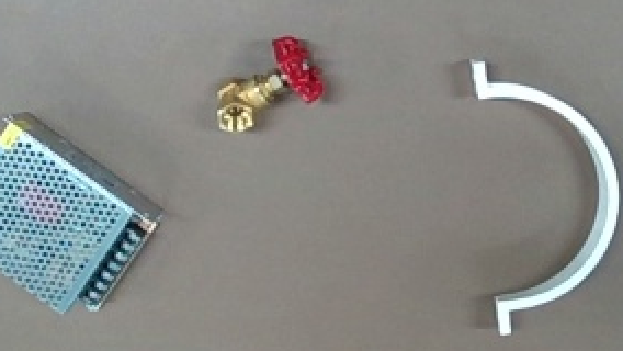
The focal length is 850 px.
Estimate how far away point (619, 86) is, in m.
0.603
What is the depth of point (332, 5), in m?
0.610
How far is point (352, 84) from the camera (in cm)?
61.8
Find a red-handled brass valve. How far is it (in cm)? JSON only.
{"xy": [244, 97], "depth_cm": 59.2}
